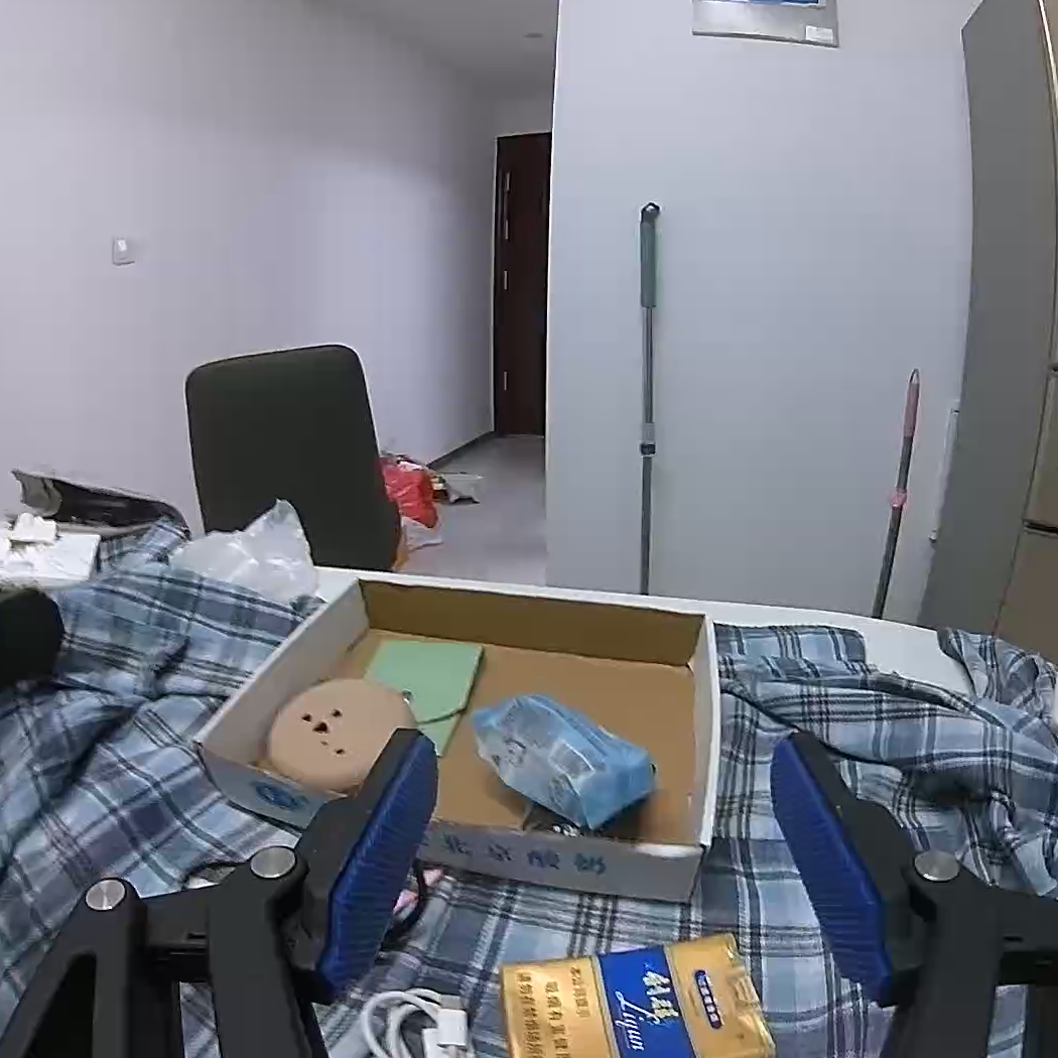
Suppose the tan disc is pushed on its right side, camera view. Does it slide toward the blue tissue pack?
no
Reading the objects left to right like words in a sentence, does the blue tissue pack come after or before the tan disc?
after
